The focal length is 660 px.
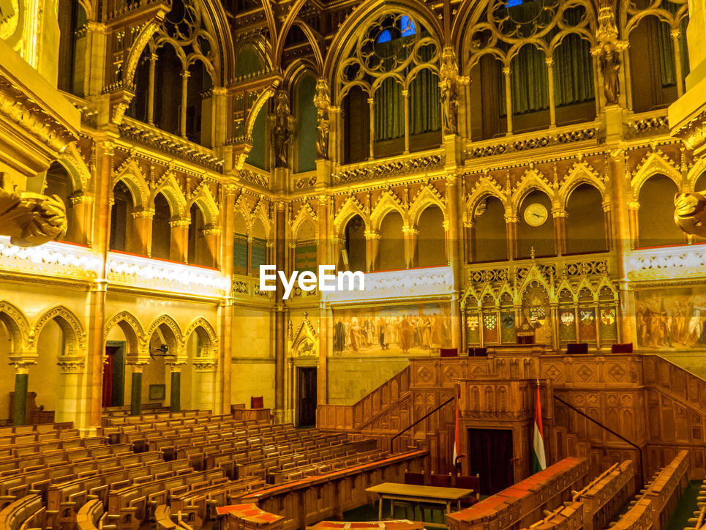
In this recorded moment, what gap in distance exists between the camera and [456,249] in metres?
19.3

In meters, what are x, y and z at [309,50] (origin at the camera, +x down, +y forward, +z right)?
(-7.29, 22.81, -1.46)

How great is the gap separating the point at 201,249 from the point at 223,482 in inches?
493

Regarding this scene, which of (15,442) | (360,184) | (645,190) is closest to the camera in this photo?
(15,442)

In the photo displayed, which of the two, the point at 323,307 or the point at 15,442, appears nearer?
the point at 15,442

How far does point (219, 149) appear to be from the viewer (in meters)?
20.6

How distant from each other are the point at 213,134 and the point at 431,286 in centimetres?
813

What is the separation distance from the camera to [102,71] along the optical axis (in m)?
17.0

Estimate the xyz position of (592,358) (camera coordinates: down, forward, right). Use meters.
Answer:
(2.06, 14.43, 5.28)

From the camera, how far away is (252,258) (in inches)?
847

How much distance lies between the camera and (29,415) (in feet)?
61.7

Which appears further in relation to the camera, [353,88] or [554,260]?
[353,88]

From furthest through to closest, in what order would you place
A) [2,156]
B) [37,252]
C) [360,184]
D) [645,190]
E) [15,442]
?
[360,184] → [645,190] → [37,252] → [15,442] → [2,156]

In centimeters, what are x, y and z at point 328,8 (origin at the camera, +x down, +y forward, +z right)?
(-864, 2257, -80)

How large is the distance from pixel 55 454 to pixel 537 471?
8.59m

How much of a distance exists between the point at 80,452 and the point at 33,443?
104cm

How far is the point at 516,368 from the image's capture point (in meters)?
14.5

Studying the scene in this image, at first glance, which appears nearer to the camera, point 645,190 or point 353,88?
point 645,190

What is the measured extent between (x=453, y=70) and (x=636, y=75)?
5.15 metres

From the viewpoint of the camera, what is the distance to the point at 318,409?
712 inches

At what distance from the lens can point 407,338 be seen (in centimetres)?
1979

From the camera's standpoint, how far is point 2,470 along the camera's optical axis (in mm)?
9601

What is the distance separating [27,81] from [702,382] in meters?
14.7
